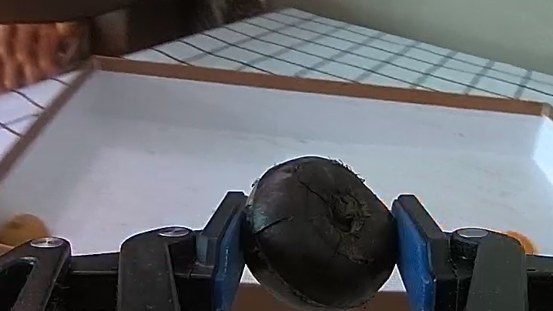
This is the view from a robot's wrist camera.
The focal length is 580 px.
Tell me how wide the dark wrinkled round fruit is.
Around 3.9 cm
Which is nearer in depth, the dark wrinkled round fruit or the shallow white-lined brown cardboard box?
The dark wrinkled round fruit
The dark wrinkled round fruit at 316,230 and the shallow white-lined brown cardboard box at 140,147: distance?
Around 26.0 cm
